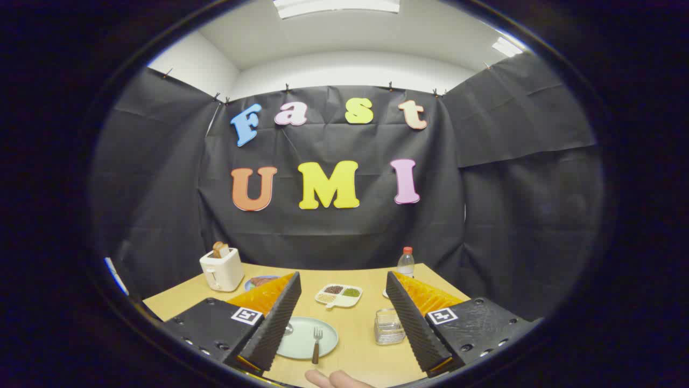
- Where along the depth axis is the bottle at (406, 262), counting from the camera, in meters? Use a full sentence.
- The distance from the camera to the bottle at (406, 262) is 0.519 m.
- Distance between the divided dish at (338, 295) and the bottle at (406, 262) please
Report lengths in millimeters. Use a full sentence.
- Going straight from the divided dish at (338, 295) to the bottle at (406, 262) covers 285 mm.
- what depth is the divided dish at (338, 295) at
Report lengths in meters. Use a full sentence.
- The divided dish at (338, 295) lies at roughly 0.542 m from the camera.
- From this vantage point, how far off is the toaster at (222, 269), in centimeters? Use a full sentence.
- The toaster at (222, 269) sits 44.3 cm from the camera.
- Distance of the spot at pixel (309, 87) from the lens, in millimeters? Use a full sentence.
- In camera coordinates, the spot at pixel (309, 87) has a depth of 1081 mm.
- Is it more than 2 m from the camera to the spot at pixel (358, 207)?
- nope
